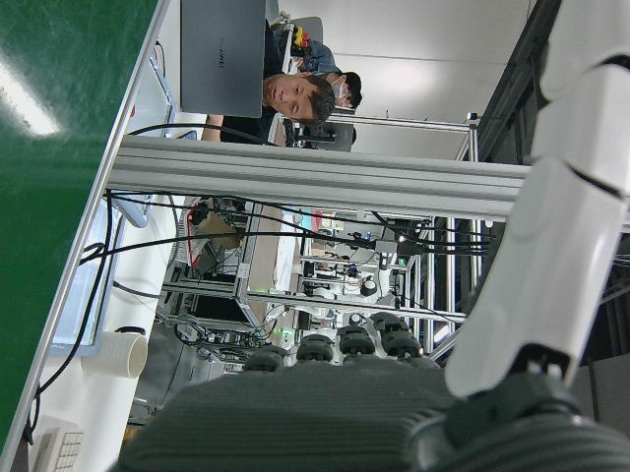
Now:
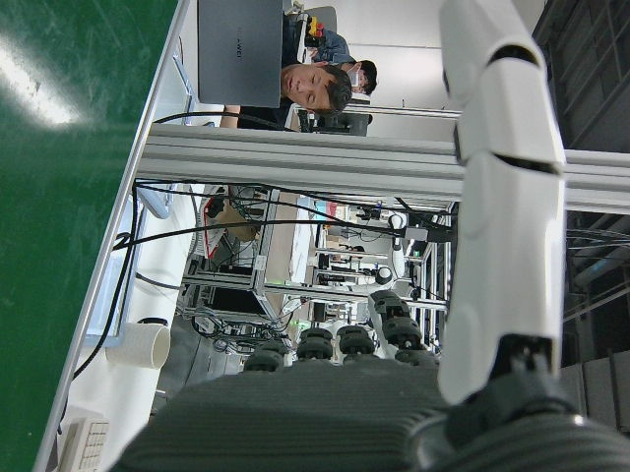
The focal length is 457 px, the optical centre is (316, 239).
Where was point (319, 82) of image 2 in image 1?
[302, 92]
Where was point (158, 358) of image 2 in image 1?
[135, 367]
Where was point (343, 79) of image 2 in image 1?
[326, 89]
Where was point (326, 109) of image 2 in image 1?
[309, 119]
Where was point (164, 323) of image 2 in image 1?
[142, 331]
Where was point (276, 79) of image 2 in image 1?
[258, 88]
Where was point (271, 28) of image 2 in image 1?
[253, 38]
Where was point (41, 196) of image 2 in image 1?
[7, 205]
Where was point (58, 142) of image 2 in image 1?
[25, 152]
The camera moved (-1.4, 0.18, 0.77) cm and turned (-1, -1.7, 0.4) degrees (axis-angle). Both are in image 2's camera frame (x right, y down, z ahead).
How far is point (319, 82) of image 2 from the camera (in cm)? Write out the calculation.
Same point in image 1: (302, 92)
Lens distortion: small
With the camera's turn undone = (302, 92) rotated by (1, 1.7, -0.4) degrees = (314, 83)
Shift in x = 314 - 319 = -5 px, too small to triangulate
Estimated depth ≈ 162.6 cm
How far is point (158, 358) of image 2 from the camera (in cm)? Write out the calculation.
Same point in image 1: (135, 367)
Lens distortion: small
With the camera's turn undone = (135, 367) rotated by (1, 1.7, -0.4) degrees = (152, 358)
Shift in x = 152 - 158 = -6 px, too small to triangulate
Estimated depth ≈ 92.9 cm
